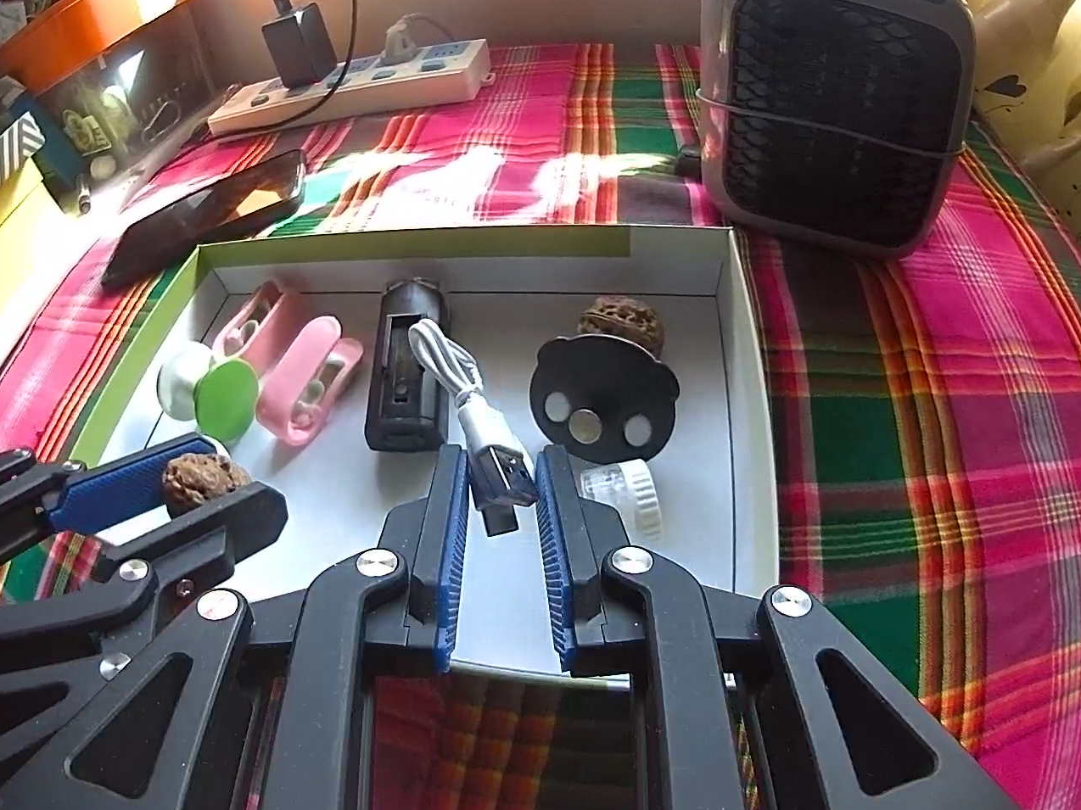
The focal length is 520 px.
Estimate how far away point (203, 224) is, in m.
0.291
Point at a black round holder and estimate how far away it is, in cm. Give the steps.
Pixel: (601, 398)
Opposite edges: (529, 386), (675, 412)
Size in pixels = sqrt((675 - 529)^2 + (412 - 386)^2) = 148 px
Real size: about 4.6 cm
Distance from the camera = focal length * real size / size in pixels = 520 * 4.6 / 148 = 16.2 cm
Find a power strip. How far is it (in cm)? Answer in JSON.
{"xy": [445, 72], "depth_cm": 34.0}
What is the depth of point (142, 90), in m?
0.435
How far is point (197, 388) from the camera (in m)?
0.174
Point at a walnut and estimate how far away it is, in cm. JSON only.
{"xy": [191, 478], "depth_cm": 11.7}
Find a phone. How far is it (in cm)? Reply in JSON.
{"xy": [243, 203], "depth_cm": 29.5}
